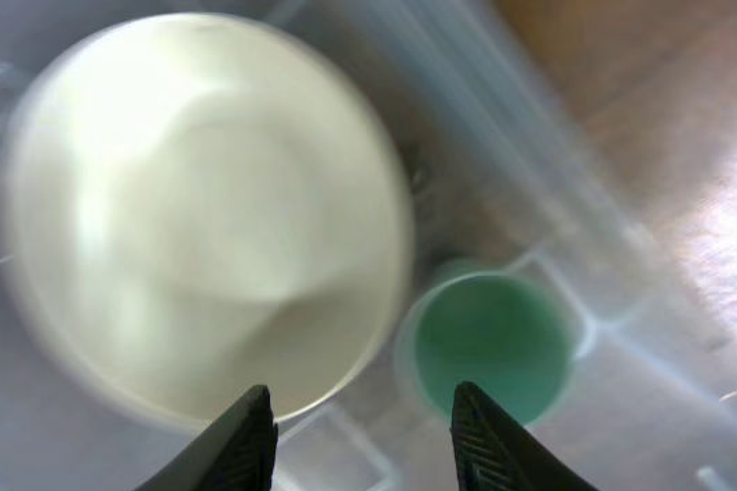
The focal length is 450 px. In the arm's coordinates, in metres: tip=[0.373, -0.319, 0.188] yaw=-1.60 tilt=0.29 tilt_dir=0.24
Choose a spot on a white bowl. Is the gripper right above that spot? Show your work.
White bowl: pixel (205, 225)
Spot straight below the gripper: (389, 249)
Error right in the picture ≈ -0.114 m
Error up in the picture ≈ 0.015 m
Picture right, in the arm's axes = (cos(yaw), sin(yaw)) = (cos(-1.60), sin(-1.60)) = (-0.029, -1.000)
Picture up, in the arm's axes = (-sin(yaw), cos(yaw)) = (1.000, -0.029)
Move = error right · picture right + error up · picture up = -0.114 · (-0.029, -1.000) + 0.015 · (1.000, -0.029) = (0.018, 0.114) m
Goal = tip + move = (0.373, -0.319) + (0.018, 0.114) = (0.391, -0.205) m
Length of the move = √(0.018² + 0.114²) = 0.115 m
Lined up (within 0.02 m)? 0.115 ≥ 0.02, so no
